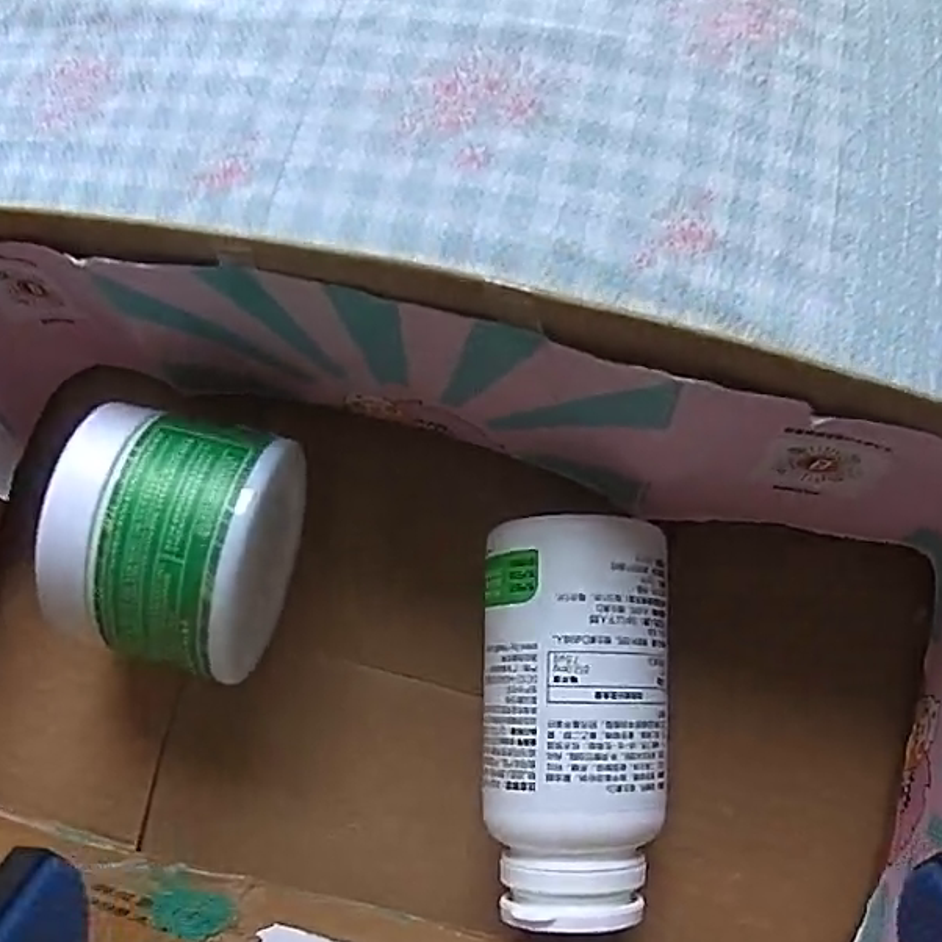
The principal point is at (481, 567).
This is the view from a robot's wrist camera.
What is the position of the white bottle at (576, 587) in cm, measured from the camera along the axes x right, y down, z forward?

[2.2, 0.0, 23.9]

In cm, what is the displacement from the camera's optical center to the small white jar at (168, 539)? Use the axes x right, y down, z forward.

[-7.9, -1.2, 22.7]

